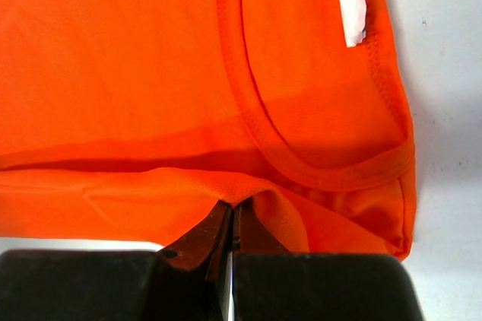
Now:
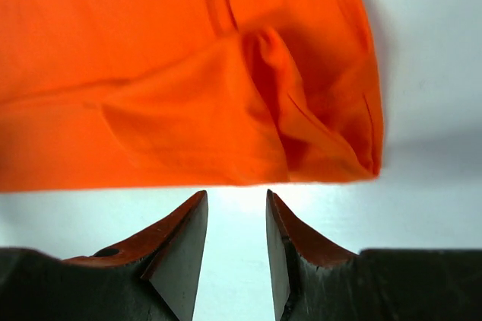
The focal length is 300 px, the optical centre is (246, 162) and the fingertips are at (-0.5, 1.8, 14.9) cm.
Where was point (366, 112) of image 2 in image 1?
[398, 192]
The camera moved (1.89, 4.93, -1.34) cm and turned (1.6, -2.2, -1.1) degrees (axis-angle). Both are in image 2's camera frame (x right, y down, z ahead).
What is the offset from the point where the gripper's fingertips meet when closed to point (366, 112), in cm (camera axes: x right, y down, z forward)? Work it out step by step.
In image 1: (398, 192)
Lens distortion: small
Without the rotation = (398, 192) rotated by (-1.6, 2.2, 1.1) degrees = (413, 204)
Disparity in y = 204 - 112 = 92 px
Pixels from centre = 204 - 162 = 42 px
Depth = (focal length * move down - pixels from centre * move ahead) / disparity = (300 * 4.93 - 42 * (-1.34)) / 92 = (1479 - (-56.28)) / 92 = 1535.28 / 92 = 16.7 cm
Right of the camera = (x - centre x) * depth / focal length = (366 - 246) * 16.7 / 300 = 6.7 cm
Down from the camera = (y - centre y) * depth / focal length = (112 - 162) * 16.7 / 300 = -2.8 cm
Offset = (right, down, depth) - fingertips = (6.7, -2.8, 16.7) - (-0.5, 1.8, 14.9) = (7.2, -4.6, 1.8) cm
Would closing now pinch that exact spot? no
